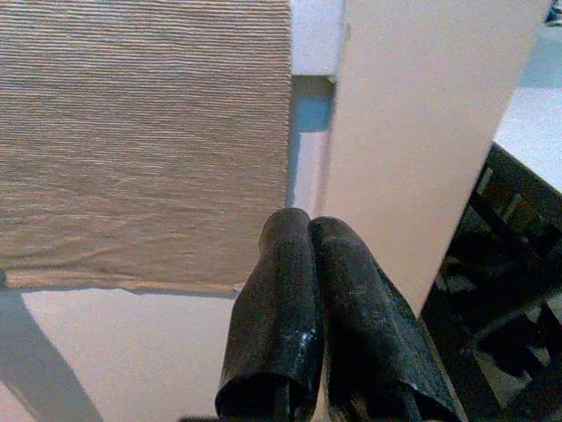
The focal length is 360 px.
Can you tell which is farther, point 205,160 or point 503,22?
point 205,160

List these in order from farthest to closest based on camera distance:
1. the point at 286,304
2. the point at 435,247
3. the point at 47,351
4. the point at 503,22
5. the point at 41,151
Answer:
the point at 47,351 → the point at 435,247 → the point at 41,151 → the point at 503,22 → the point at 286,304

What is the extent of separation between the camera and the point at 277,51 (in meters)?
0.170

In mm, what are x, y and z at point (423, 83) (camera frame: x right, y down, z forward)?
(72, -64, 181)

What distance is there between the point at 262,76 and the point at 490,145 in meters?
0.135

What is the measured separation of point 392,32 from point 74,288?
29.6 centimetres

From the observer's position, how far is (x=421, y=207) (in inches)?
8.95

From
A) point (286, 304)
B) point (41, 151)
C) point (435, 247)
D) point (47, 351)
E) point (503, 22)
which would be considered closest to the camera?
point (286, 304)

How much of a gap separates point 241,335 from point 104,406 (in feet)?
1.487

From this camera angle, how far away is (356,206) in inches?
8.96

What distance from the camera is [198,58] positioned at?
0.566 feet

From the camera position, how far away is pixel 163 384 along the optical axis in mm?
382

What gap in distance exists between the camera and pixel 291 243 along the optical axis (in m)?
0.072

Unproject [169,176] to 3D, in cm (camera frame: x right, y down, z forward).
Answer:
(-6.8, -2.0, 21.4)

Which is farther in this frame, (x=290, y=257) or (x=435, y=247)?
(x=435, y=247)

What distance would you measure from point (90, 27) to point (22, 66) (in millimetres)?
42

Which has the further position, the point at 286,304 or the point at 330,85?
the point at 330,85

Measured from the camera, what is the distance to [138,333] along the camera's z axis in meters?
0.328

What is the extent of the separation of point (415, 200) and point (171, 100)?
0.512 feet

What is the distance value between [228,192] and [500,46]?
163 millimetres

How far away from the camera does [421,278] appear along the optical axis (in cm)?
26.8

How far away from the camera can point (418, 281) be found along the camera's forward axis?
0.889 feet

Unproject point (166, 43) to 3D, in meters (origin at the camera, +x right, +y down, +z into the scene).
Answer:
(-0.055, -0.079, 0.169)
